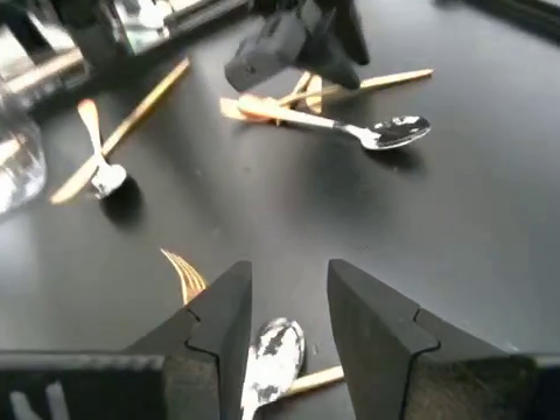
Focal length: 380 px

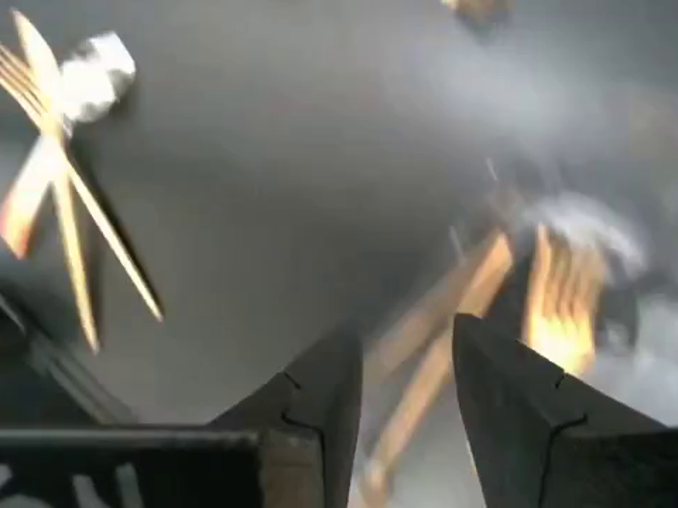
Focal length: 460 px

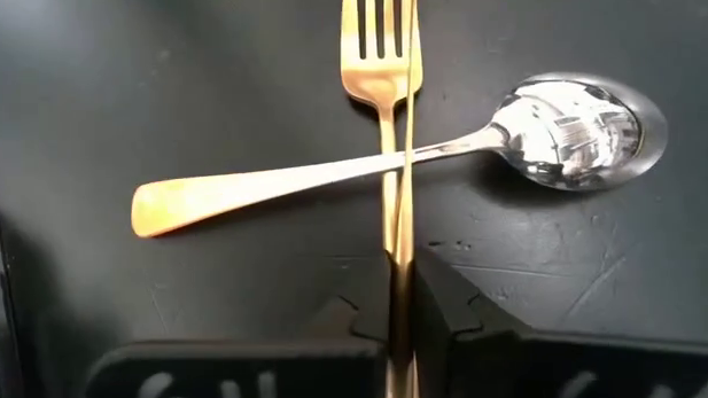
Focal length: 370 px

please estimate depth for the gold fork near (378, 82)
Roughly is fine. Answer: roughly 12 cm
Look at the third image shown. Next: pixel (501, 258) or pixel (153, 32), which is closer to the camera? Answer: pixel (501, 258)
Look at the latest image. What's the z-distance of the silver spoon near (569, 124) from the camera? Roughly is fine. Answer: roughly 10 cm
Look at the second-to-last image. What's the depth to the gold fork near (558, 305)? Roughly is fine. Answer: roughly 21 cm
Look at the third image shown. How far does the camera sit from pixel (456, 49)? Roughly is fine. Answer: roughly 12 cm
